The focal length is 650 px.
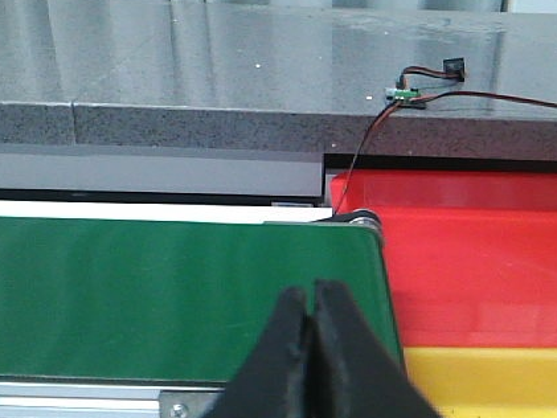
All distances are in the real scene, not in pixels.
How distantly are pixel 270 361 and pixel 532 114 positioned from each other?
1.766 feet

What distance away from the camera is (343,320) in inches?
3.86

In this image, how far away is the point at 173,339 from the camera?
0.323 m

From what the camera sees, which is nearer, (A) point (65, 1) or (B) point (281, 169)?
(B) point (281, 169)

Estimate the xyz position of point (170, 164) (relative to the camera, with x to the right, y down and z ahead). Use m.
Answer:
(-0.099, -0.041, 0.601)

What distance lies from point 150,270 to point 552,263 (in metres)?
0.323

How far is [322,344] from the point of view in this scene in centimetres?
9.2

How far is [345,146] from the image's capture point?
0.573 m

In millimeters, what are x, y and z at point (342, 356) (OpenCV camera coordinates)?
(8, 19, 88)

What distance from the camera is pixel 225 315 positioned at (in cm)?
34.0

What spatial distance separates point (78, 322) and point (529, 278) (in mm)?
332

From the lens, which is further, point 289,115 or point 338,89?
point 338,89

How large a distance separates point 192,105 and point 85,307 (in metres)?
0.267

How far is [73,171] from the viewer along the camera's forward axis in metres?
0.608

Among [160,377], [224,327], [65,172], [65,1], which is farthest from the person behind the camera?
[65,1]

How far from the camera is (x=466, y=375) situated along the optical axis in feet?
1.228

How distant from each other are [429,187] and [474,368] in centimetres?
24.5

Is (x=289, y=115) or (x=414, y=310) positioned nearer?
(x=414, y=310)

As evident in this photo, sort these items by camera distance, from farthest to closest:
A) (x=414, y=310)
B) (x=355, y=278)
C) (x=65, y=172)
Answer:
(x=65, y=172) > (x=414, y=310) > (x=355, y=278)

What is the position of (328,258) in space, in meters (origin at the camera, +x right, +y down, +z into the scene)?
(0.030, 0.029, 0.391)

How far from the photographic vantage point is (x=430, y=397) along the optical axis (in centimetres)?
37.8

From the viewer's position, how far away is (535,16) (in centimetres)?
108.9

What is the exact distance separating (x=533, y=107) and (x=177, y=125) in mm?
322
